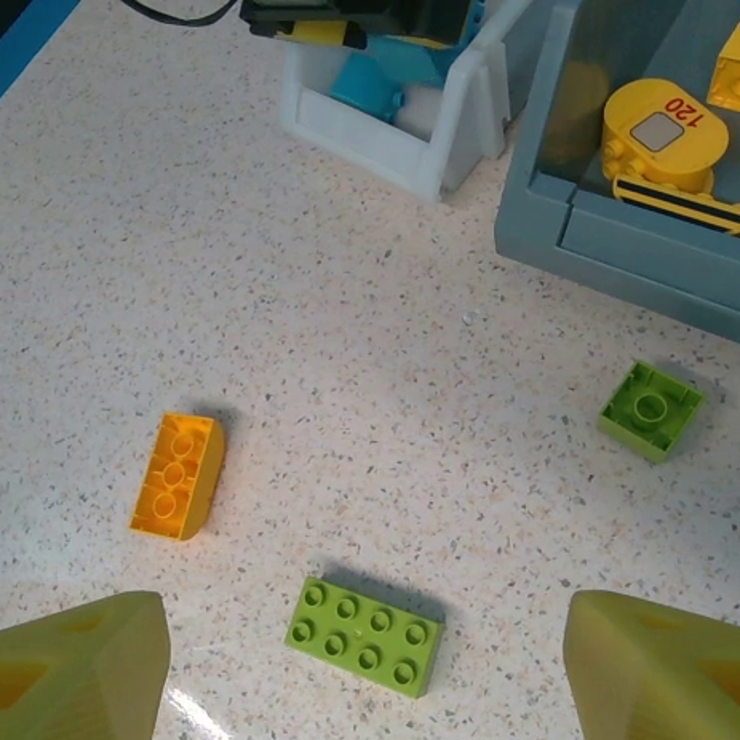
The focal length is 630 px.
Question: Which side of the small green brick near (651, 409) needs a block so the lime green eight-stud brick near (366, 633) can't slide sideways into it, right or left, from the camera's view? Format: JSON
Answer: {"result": "left"}

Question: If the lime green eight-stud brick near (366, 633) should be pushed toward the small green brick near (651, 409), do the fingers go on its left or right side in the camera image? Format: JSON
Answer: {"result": "left"}

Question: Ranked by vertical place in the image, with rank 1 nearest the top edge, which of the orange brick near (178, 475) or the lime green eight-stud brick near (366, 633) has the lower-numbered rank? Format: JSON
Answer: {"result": "the orange brick"}

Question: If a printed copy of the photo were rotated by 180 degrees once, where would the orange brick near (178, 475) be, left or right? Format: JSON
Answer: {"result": "right"}

